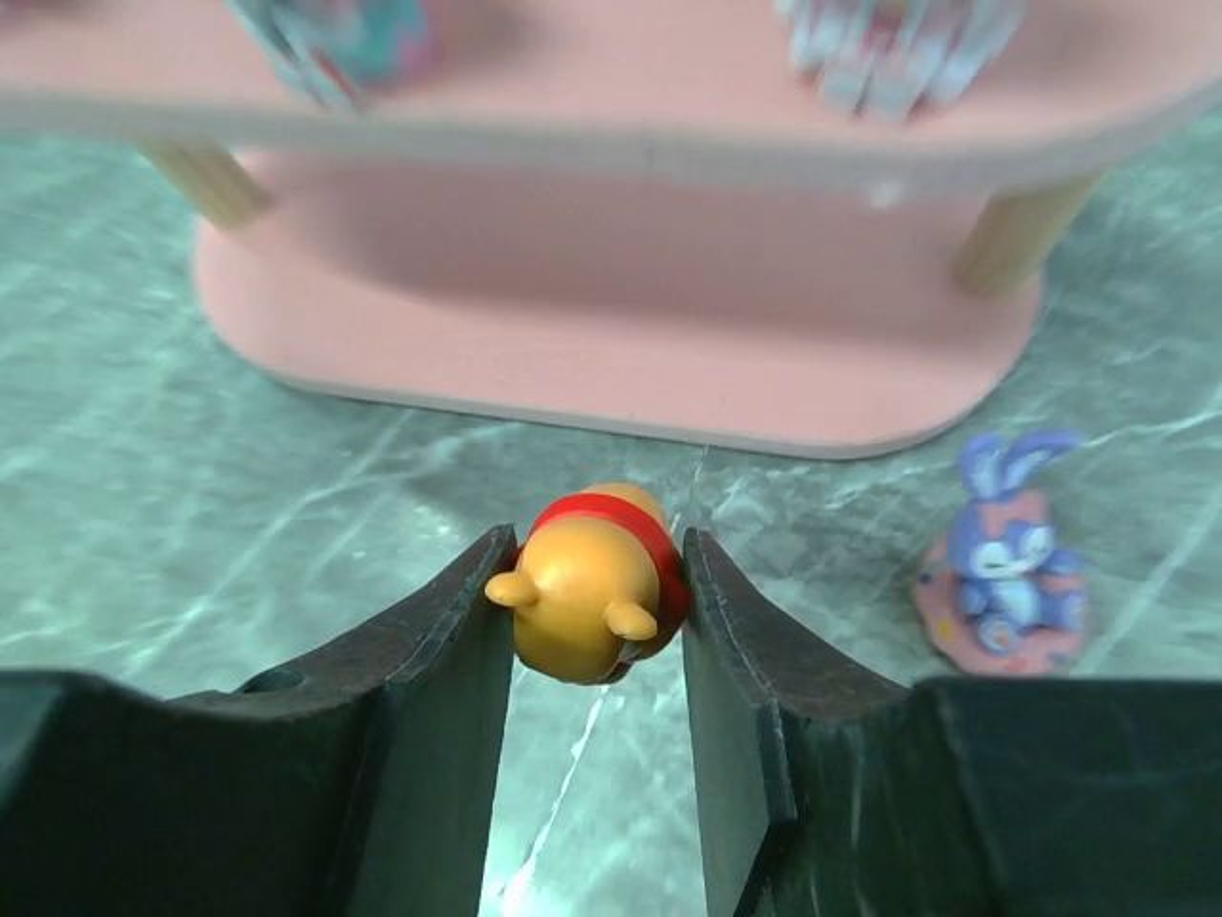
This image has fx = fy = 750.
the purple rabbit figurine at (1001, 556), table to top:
76 mm
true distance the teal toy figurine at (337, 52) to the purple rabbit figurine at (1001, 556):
251 mm
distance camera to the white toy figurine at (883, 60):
138 mm
